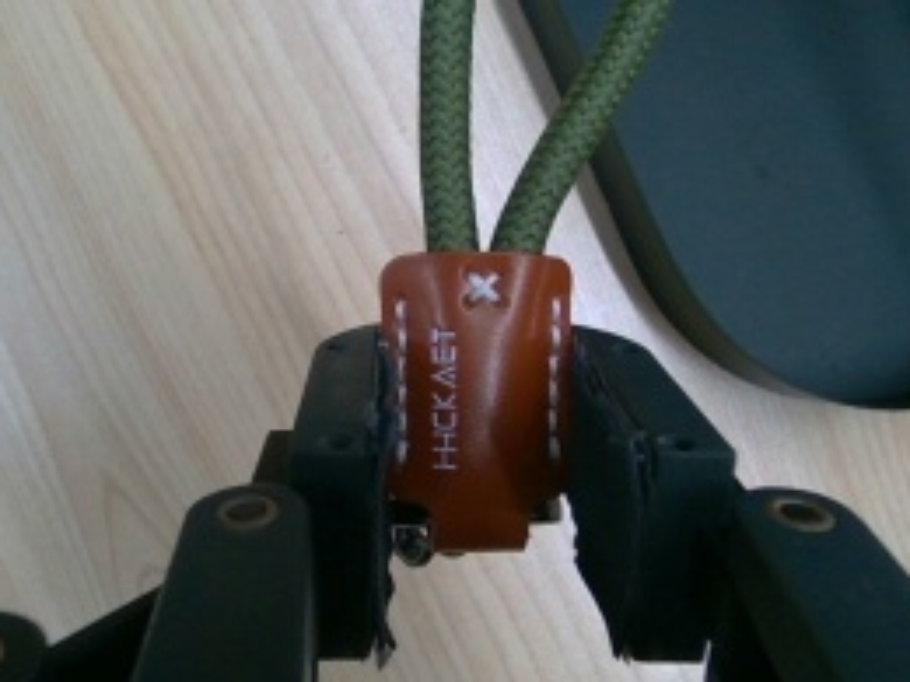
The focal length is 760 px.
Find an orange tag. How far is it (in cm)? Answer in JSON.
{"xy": [477, 330], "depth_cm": 8.8}
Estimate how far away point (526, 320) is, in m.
0.09
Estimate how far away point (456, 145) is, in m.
0.09
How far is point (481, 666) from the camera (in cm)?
23.9
